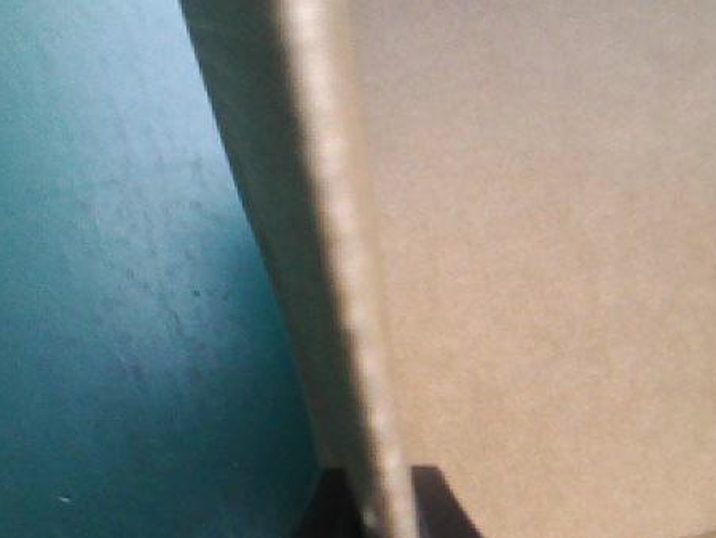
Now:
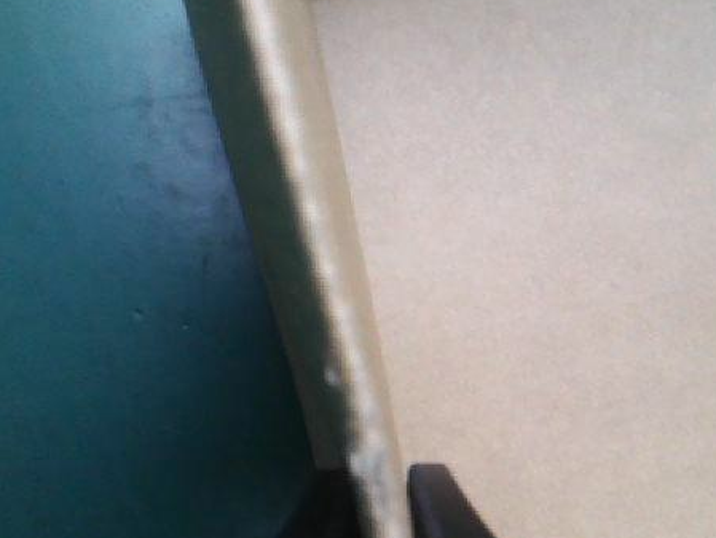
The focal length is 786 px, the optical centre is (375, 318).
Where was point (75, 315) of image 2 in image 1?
[151, 286]
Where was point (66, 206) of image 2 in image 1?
[144, 216]
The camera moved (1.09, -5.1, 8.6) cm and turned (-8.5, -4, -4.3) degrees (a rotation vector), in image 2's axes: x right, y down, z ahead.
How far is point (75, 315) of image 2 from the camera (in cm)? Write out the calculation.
Same point in image 1: (151, 286)
Lens distortion: small
Corrected for the turn = (151, 286) rotated by (8.5, 4, 4.3) degrees = (213, 154)
Shift in y = 154 - 315 = -161 px
Pixels from centre = 154 - 318 = -164 px
Depth = (focal length * move down - pixels from centre * move ahead) / shift = (786 * (-5.1) - (-164) * 8.6) / (-161) = (-4008.6 - (-1410.4)) / (-161) = -2598.2 / (-161) = 16.1 cm
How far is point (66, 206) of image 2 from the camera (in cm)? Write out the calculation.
Same point in image 1: (144, 216)
Lens distortion: small
Corrected for the turn = (144, 216) rotated by (8.5, 4, 4.3) degrees = (209, 82)
Shift in x = 209 - 66 = 143 px
Pixels from centre = 209 - 375 = -166 px
Depth = (focal length * move right - pixels from centre * move ahead) / shift = (786 * 1.09 - (-166) * 8.6) / 143 = (856.74 - (-1427.6)) / 143 = 2284.34 / 143 = 16.0 cm
